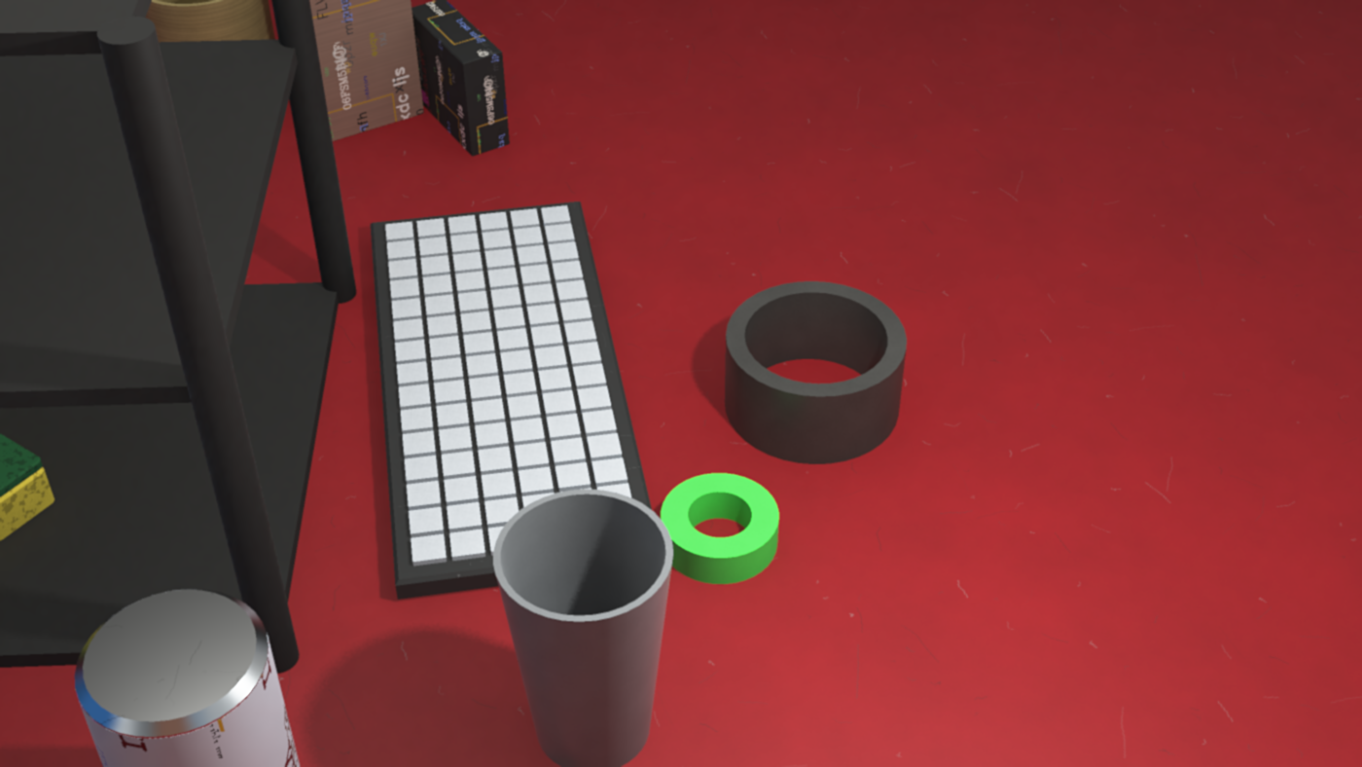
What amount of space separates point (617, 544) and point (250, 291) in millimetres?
367

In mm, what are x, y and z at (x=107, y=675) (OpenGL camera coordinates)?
(-220, -112, -654)

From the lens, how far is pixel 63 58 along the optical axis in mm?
883

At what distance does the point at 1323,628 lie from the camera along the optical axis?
81.5cm

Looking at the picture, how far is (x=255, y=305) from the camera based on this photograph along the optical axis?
3.241 ft

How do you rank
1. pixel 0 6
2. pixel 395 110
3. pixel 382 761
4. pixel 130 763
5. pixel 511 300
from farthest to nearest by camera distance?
pixel 395 110
pixel 511 300
pixel 382 761
pixel 130 763
pixel 0 6

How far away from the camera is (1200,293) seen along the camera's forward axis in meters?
1.009

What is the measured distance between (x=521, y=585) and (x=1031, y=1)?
74.0 centimetres

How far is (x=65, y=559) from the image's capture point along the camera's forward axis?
2.748ft

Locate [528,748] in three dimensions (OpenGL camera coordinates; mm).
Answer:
(-68, -163, -763)

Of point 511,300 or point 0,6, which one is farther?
point 511,300

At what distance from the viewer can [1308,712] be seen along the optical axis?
30.61 inches

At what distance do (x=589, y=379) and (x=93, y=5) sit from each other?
0.387 metres

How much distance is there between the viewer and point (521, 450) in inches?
34.80

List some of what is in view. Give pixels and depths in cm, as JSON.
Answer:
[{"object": "cup", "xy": [587, 655], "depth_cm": 68.6}]

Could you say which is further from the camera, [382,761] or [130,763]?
[382,761]

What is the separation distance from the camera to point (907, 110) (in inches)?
45.71

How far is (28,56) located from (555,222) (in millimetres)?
312
